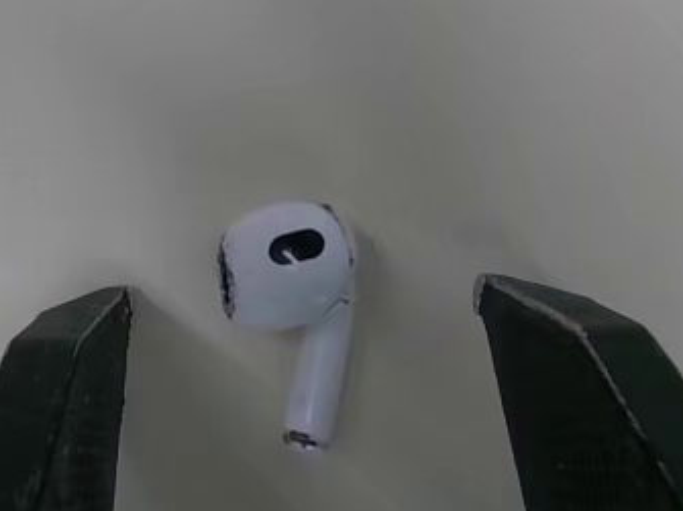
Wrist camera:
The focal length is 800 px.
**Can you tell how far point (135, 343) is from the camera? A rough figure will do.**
Point (135, 343) sits 4 in from the camera.

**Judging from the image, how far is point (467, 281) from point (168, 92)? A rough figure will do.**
distance from point (467, 281) to point (168, 92) is roughly 2 in

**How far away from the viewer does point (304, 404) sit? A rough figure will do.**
The camera sees point (304, 404) at a depth of 4 in.

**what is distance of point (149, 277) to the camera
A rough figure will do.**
In camera coordinates, point (149, 277) has a depth of 4 in.

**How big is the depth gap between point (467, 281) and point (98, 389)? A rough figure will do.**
The camera's distance to point (467, 281) is greater than its distance to point (98, 389) by 1 in.

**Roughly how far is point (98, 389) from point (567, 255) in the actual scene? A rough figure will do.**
The segment joining point (98, 389) and point (567, 255) has a length of 3 in.

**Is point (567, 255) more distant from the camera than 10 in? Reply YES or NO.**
NO

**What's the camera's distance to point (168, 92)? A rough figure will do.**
The camera is separated from point (168, 92) by 4 in.

